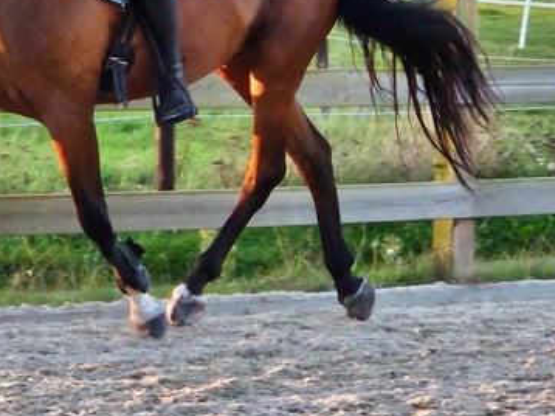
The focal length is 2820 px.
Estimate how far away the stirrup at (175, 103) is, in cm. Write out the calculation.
Edge pixels: (152, 106), (197, 106)
Real size ≈ 15.8 cm
Apparent size = 197 - 152 = 45 px
Depth = focal length × real size / apparent size = 2820 × 15.8 / 45 = 990.1 cm
